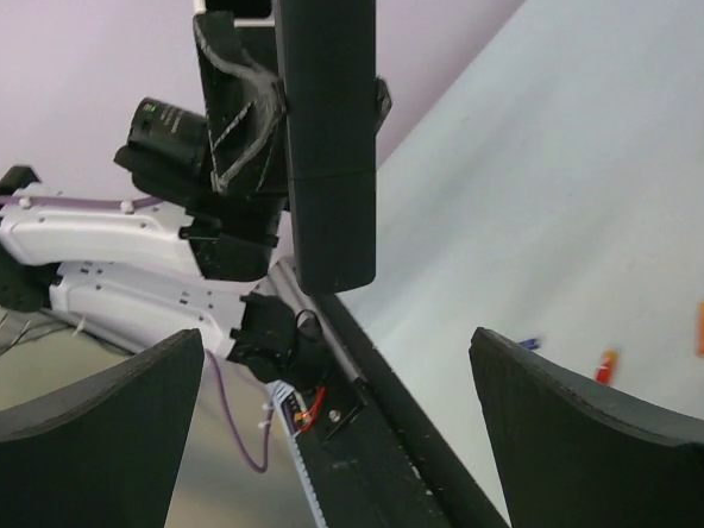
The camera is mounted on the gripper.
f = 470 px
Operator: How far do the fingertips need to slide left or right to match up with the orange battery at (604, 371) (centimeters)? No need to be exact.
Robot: Estimate: 22 cm to the right.
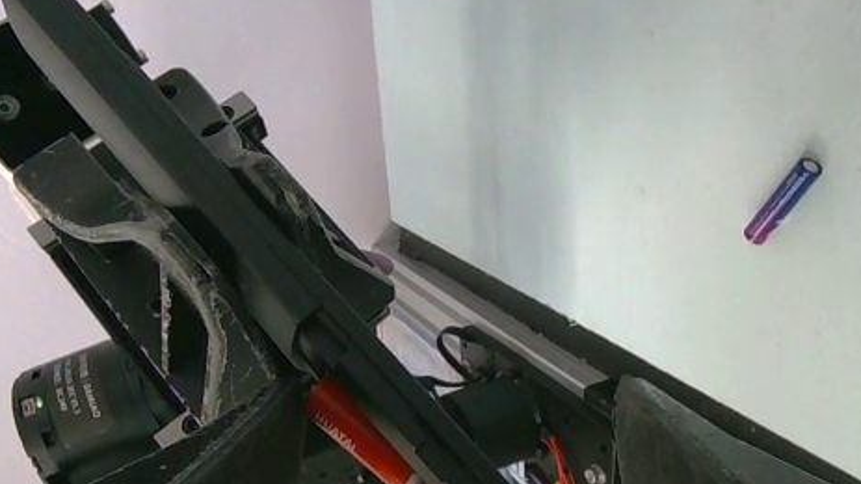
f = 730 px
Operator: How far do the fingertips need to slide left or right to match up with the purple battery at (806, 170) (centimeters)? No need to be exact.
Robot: Estimate: 14 cm to the right.
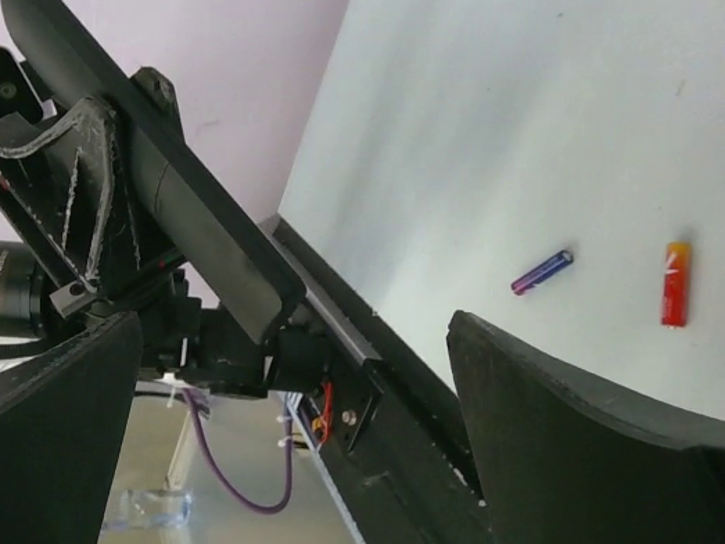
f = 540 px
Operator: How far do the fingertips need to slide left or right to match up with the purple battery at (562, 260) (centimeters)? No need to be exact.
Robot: Estimate: 16 cm to the right.
